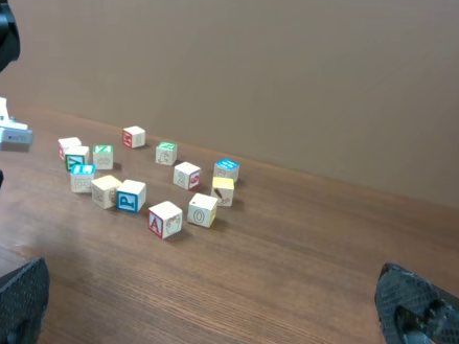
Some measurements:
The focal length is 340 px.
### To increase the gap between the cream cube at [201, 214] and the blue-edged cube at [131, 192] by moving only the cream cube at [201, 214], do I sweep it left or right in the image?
Right

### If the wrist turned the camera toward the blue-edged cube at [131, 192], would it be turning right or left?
Left

